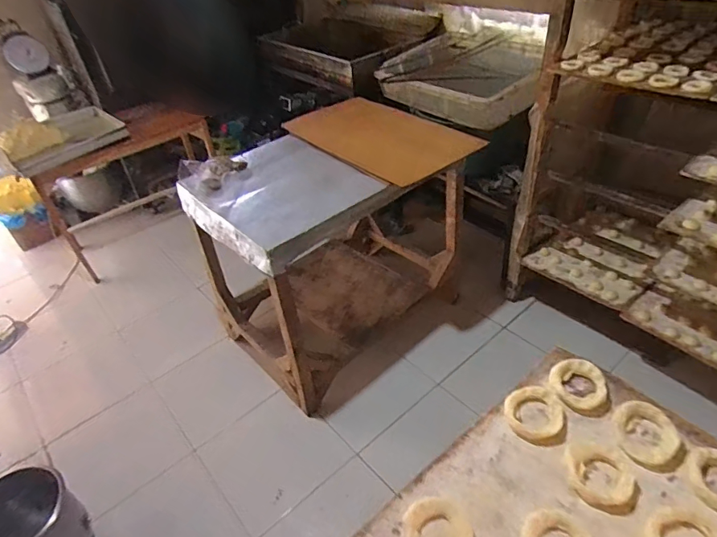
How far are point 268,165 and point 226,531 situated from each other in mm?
1216

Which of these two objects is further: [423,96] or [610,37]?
[423,96]

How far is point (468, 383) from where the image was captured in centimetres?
181.6

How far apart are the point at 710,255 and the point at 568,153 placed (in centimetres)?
65.2

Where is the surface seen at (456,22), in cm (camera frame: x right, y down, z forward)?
(48.8, -123.2, 235.2)

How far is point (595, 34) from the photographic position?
161.4 centimetres

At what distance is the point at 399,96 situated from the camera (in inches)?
83.70

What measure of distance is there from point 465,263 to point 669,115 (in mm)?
938

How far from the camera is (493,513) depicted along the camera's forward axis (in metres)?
0.483

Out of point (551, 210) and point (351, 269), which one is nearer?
point (551, 210)

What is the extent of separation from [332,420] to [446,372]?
480 millimetres

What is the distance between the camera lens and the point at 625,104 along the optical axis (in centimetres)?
172.0

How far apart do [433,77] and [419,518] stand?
7.102 feet

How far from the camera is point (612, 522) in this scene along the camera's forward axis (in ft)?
1.533

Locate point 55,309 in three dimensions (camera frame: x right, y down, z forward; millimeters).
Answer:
(-1522, 208, 2360)

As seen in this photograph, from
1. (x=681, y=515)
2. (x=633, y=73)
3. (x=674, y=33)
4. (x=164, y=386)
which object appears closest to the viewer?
(x=681, y=515)

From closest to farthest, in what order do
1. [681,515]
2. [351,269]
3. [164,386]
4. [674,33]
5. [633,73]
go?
[681,515] → [633,73] → [674,33] → [164,386] → [351,269]

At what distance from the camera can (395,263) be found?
2071mm

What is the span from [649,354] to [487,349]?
642 mm

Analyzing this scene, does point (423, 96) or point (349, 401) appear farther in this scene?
point (423, 96)

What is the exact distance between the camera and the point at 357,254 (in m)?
2.175

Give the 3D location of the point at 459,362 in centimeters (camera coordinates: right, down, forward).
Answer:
(40.0, 37.4, 186.3)

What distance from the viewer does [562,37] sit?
1.373 metres
